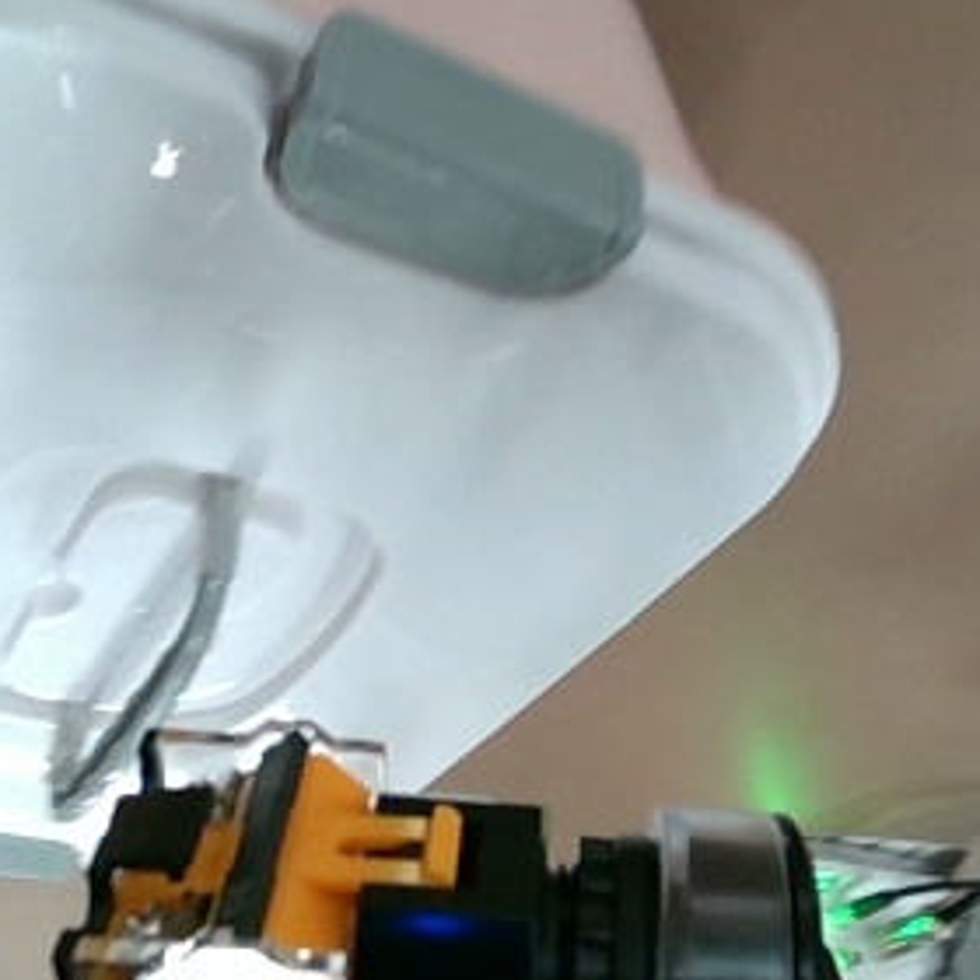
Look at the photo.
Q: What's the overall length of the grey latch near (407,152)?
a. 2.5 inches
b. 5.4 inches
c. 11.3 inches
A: a. 2.5 inches
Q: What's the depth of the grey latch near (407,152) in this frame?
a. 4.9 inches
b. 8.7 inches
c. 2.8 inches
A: b. 8.7 inches
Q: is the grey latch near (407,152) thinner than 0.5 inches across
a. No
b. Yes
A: a. No
